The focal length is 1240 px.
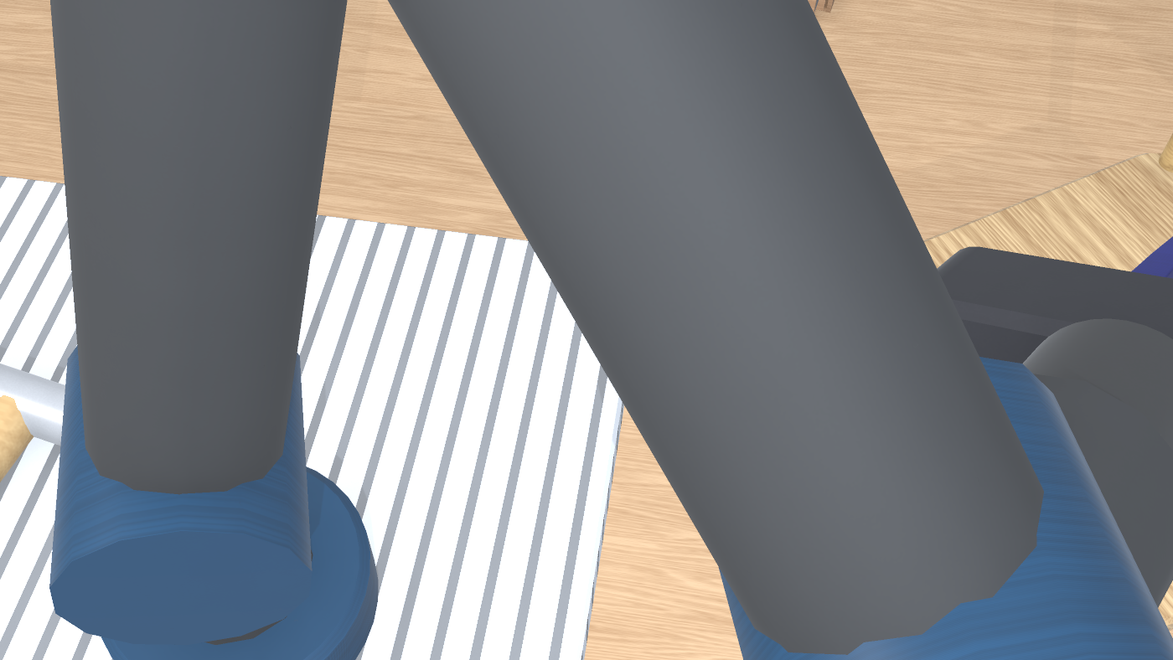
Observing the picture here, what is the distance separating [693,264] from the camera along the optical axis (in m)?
0.205

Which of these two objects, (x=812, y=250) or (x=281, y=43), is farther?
(x=281, y=43)

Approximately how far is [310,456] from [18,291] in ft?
0.620

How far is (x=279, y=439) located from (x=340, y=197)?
1.554m

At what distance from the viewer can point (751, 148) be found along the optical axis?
0.200 metres

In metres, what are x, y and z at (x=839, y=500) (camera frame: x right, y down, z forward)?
(0.044, 0.030, 0.217)

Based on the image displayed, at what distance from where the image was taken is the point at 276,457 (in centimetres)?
42.3

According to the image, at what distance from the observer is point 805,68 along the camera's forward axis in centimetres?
20.5

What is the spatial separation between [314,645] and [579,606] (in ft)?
0.377

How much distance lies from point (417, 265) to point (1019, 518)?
0.458 metres

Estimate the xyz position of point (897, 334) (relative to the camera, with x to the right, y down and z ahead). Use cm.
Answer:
(5.4, 0.1, 21.5)

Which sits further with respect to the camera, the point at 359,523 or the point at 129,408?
the point at 359,523

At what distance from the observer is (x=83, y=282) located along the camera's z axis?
33.5 centimetres

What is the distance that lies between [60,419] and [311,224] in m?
0.287

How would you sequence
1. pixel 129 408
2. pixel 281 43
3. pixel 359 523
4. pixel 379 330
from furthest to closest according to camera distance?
pixel 379 330 → pixel 359 523 → pixel 129 408 → pixel 281 43

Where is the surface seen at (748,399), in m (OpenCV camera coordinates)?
(0.028, 0.012, 0.213)

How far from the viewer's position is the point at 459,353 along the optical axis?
0.617m

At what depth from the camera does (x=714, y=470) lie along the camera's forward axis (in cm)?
22.5

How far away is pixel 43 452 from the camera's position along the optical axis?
1.902ft

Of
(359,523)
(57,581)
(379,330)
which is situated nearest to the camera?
(57,581)

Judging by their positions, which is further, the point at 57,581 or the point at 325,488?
the point at 325,488

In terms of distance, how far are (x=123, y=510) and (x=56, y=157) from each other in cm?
175.2

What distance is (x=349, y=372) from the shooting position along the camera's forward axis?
60.9 cm
